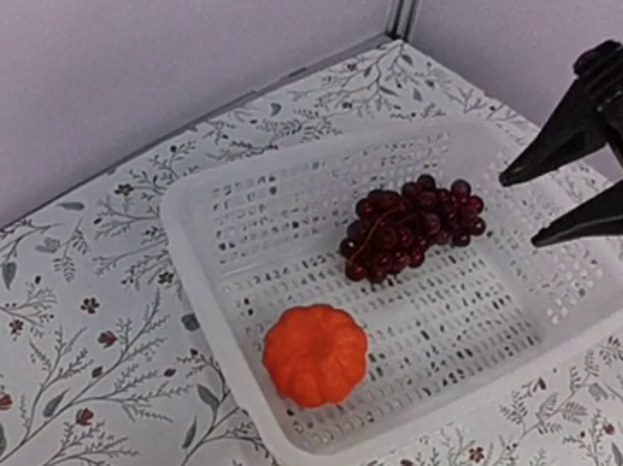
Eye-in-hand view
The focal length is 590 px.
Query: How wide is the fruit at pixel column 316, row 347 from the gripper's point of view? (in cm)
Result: The fruit at pixel column 316, row 347: about 7.5 cm.
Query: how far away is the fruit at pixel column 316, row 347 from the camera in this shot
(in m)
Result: Estimated at 0.431 m.
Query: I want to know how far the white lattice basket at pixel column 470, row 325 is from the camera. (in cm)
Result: Its depth is about 53.6 cm.
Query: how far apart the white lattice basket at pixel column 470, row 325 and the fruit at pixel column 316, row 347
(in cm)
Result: Straight line: 18.2 cm.
